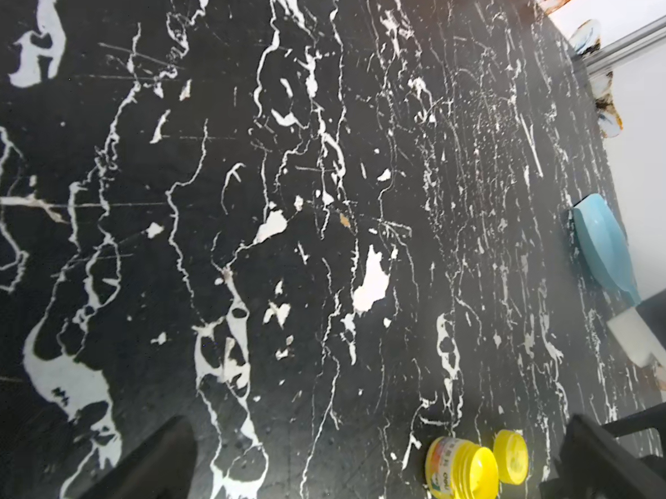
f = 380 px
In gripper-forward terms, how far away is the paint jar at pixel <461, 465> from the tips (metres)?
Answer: approximately 0.071 m
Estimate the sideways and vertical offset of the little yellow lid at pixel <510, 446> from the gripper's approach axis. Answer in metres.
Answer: right by 0.096 m / down by 0.177 m
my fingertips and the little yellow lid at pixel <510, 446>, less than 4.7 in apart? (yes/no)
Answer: no
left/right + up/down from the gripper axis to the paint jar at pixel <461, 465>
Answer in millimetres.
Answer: right by 46 mm / down by 126 mm
